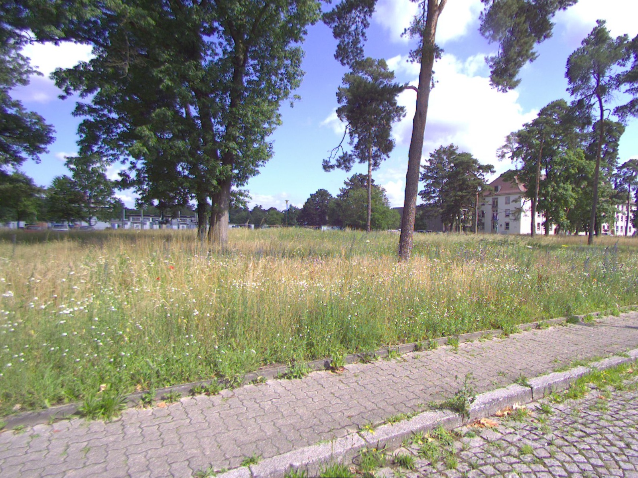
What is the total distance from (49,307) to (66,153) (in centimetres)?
2278

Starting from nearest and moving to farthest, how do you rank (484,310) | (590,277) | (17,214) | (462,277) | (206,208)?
(484,310) < (462,277) < (590,277) < (206,208) < (17,214)

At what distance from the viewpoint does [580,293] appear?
283 inches

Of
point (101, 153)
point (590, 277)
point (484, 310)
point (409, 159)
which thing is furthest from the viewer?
point (101, 153)

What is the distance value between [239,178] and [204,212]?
418cm

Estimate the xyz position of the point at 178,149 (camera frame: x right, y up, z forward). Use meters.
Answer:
(-7.76, 4.72, 22.08)

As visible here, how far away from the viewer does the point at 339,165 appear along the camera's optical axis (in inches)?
582

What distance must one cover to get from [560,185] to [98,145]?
61.3 m

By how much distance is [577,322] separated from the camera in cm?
600

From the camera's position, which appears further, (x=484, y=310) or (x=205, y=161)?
(x=205, y=161)

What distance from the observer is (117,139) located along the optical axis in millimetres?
23450

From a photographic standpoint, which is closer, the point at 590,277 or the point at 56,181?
the point at 590,277

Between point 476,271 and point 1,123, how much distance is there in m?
34.7

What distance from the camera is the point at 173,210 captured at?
107 ft

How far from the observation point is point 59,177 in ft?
228

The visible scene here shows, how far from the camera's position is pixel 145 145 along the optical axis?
21.8m

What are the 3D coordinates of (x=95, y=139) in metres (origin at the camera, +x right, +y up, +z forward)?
(-13.20, 5.66, 23.83)

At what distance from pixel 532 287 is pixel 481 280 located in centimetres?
147

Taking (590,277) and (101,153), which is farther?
(101,153)

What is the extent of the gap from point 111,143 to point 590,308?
24.2 m

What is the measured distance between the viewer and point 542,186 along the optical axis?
59126 mm

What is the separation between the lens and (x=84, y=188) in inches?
2861

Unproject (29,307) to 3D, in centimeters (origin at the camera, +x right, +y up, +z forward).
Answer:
(-298, -68, 418)
